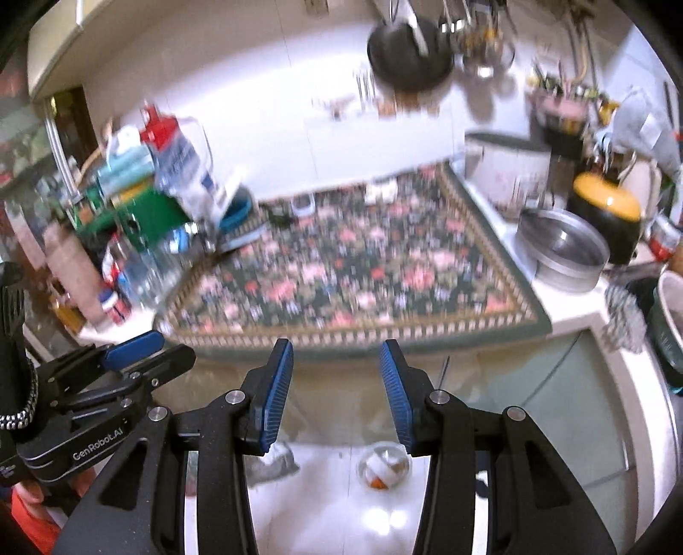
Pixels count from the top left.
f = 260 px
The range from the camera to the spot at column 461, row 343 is 13.5 inches.
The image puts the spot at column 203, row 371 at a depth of 19.9 inches.
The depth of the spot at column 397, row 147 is 26.5 inches.
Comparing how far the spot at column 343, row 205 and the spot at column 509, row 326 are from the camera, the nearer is the spot at column 509, row 326.
